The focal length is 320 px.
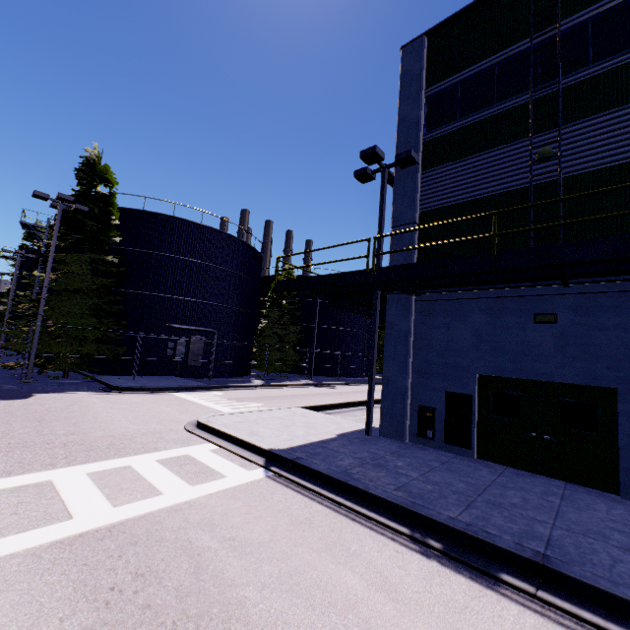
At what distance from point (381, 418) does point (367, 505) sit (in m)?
4.94

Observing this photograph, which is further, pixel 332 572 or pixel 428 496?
pixel 428 496

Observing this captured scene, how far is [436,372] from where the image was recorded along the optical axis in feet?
33.0

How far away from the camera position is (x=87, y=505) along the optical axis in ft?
17.6

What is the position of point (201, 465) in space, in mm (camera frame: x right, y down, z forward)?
(-2732, 3608, 7570)

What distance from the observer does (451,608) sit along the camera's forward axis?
378 cm

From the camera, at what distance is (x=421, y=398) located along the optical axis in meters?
10.2

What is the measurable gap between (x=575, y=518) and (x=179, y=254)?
2533 centimetres

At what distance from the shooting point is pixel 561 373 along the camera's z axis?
7984 millimetres

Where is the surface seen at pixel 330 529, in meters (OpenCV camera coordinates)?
(0.26, 3.59, 5.28)

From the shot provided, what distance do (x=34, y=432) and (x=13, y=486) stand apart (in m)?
3.93

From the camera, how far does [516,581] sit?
168 inches

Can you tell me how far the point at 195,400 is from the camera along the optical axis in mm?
16016

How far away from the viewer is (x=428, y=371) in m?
10.2

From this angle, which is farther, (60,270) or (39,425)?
(60,270)

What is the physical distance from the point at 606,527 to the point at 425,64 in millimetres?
14735

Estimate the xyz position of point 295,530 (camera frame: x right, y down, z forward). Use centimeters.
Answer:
(-31, 352, 516)

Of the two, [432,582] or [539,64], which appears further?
[539,64]

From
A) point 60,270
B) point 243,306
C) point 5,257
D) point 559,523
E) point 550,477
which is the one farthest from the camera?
point 5,257

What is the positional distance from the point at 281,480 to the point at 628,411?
314 inches

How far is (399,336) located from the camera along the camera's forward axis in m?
10.9

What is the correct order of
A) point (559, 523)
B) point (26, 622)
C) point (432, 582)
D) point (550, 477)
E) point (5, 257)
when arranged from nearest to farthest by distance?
point (26, 622), point (432, 582), point (559, 523), point (550, 477), point (5, 257)

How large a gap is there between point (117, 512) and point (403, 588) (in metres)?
4.58
